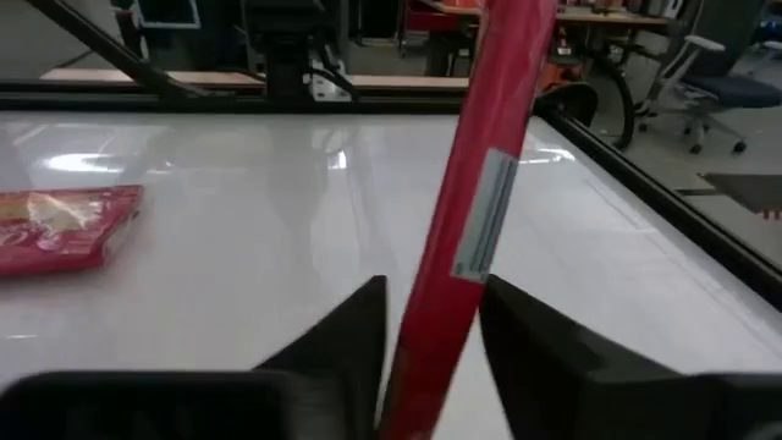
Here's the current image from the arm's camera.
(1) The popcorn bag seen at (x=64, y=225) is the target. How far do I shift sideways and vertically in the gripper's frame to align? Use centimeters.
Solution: 24.5 cm to the left, then 4.4 cm down.
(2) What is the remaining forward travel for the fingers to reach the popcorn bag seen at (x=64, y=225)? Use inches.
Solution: 6.4 in.
